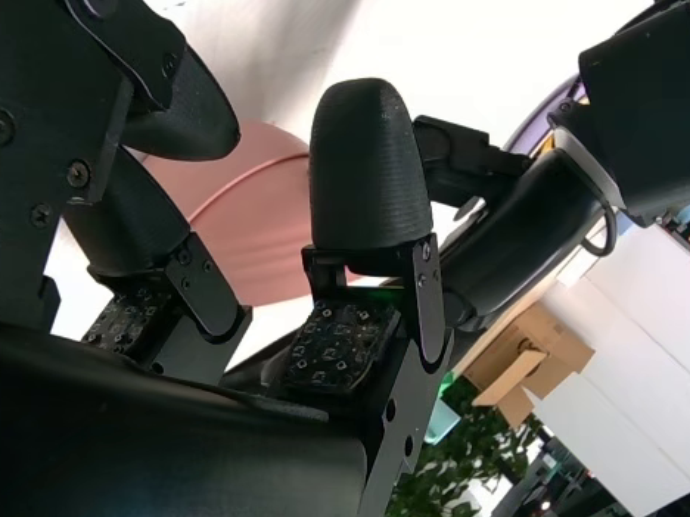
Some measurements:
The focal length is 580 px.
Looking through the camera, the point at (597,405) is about 7.5 feet away.
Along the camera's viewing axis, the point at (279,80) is 1.0 feet out.
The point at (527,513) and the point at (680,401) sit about 9.9 feet from each other.
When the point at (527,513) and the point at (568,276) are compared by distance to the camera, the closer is the point at (568,276).
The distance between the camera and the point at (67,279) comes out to 1.0 feet.
